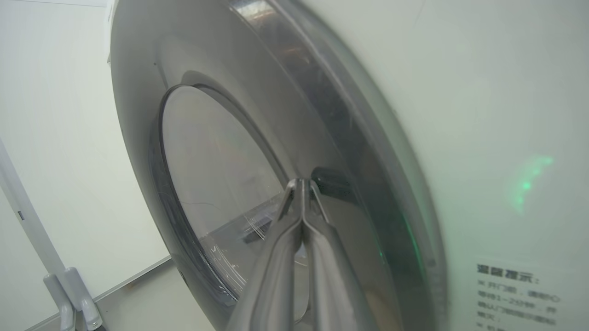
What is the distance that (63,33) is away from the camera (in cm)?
75.7

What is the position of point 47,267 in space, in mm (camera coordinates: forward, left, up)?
(746, 854, -302)

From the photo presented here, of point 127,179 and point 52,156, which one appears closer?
point 52,156

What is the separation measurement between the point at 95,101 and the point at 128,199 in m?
0.39

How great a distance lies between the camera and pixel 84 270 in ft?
2.69

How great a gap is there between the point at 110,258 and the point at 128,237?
99 millimetres

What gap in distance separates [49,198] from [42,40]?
1.783 ft

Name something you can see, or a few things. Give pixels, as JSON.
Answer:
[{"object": "glossy door", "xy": [221, 174]}]

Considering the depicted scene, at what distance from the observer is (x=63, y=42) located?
2.491ft

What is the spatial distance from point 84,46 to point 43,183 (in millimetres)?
515

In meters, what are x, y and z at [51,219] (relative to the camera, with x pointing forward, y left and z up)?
(0.754, 0.837, -0.135)

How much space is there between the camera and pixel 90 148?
827 millimetres

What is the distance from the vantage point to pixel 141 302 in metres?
0.90

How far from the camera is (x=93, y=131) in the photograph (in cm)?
83.1

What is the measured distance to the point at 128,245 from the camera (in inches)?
36.42

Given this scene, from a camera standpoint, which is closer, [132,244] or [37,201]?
[37,201]

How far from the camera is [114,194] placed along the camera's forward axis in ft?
2.90

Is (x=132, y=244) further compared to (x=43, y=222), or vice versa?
(x=132, y=244)
